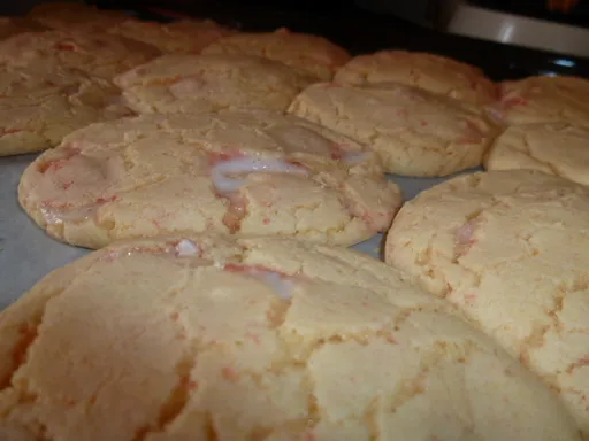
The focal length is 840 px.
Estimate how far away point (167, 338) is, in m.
0.12
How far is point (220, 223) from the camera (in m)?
0.16
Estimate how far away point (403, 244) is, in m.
0.16
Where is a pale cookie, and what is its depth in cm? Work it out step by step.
Pixel: (208, 180)
Edge pixels: (22, 180), (395, 184)
Size in the image = √((395 − 22)² + (184 − 180)²) = 373 px
Actual size ≈ 7.3 cm
Distance = focal length × actual size / size in the image = 840 × 7.3 / 373 = 16.4 cm
